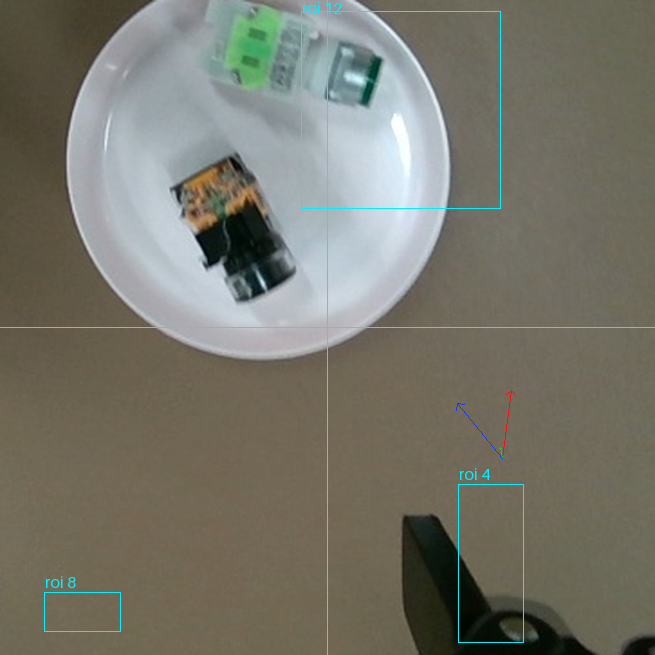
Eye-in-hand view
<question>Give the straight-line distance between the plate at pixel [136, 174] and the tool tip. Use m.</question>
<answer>About 0.227 metres</answer>
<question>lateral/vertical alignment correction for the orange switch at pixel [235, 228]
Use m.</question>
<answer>Right: 0.009 metres / up: 0.062 metres</answer>
